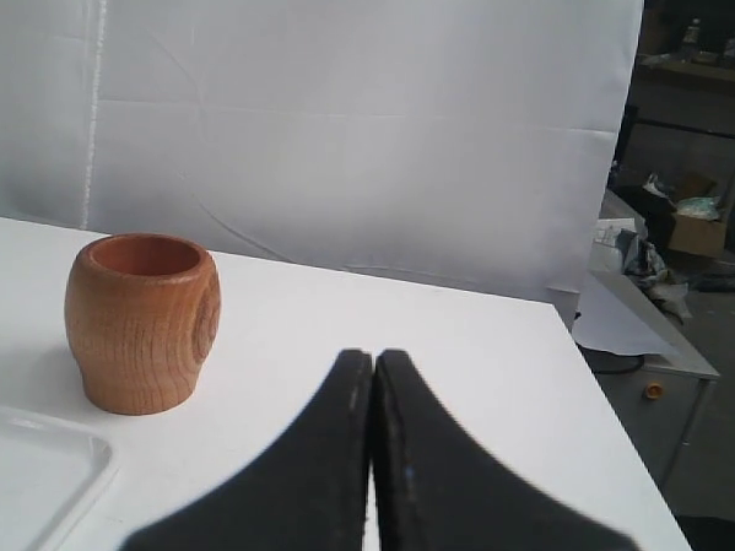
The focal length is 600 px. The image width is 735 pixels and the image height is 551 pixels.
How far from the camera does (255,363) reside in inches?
20.67

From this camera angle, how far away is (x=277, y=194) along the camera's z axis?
807mm

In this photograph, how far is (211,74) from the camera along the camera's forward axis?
29.35 inches

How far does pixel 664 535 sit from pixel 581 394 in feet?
0.53

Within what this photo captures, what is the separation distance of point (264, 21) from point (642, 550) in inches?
25.62

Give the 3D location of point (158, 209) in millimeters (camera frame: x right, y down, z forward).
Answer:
(-283, -90, 820)

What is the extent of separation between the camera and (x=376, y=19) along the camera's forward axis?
712 mm

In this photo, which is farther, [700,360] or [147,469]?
[700,360]

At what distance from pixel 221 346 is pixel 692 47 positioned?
3.21 m

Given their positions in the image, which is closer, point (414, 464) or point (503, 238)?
point (414, 464)

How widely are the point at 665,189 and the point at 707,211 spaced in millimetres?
319

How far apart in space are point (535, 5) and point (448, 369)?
0.44m

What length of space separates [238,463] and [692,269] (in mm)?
2905

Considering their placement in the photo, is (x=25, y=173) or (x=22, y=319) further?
(x=25, y=173)

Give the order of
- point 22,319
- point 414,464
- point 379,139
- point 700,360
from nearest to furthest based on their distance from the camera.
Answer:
point 414,464 < point 22,319 < point 379,139 < point 700,360

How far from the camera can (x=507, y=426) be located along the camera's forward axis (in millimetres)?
502

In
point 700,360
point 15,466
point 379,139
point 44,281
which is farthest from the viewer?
point 700,360

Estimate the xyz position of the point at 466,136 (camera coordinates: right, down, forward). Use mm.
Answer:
(126, -176, 763)

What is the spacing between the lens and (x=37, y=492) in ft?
1.20

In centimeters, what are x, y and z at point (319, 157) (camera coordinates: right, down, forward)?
(-6.3, -15.4, 78.5)

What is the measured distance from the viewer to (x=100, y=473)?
385mm

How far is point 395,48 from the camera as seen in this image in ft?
2.38

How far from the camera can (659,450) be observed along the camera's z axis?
3.604ft
